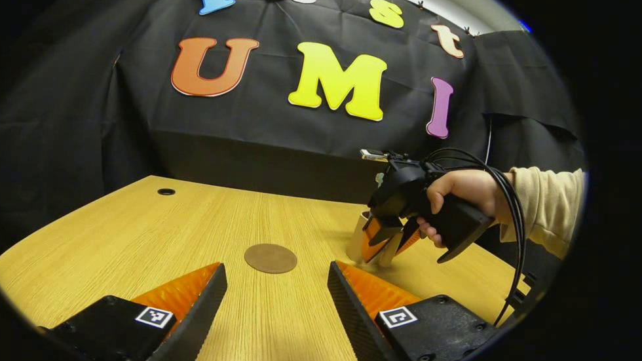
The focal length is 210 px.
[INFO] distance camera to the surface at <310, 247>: 372 mm
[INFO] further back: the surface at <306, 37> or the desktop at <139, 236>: the surface at <306, 37>
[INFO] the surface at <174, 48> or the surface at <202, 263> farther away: the surface at <174, 48>
